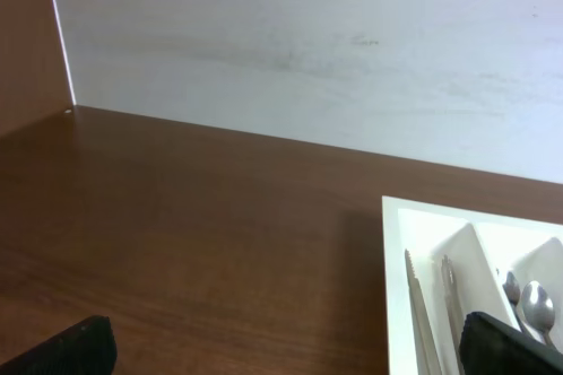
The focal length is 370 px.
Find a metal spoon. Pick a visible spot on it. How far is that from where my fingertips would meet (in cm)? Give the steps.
Where the fingertips would meet: pixel (286, 334), depth ~ 9.5 cm
Metal spoon: pixel (536, 304), depth ~ 32.9 cm
Ahead = object depth - fingertip depth = 32.9 - 9.5 = 23.4 cm
Right of the fingertips ~ 22.4 cm
Down from the fingertips ~ 5.7 cm
Straight-line distance = sqrt(ahead**2 + right**2 + down**2) = sqrt(23.4**2 + 22.4**2 + 5.7**2) = 32.9 cm
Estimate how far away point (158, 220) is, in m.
0.41
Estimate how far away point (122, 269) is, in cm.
34.5
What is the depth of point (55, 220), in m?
0.40
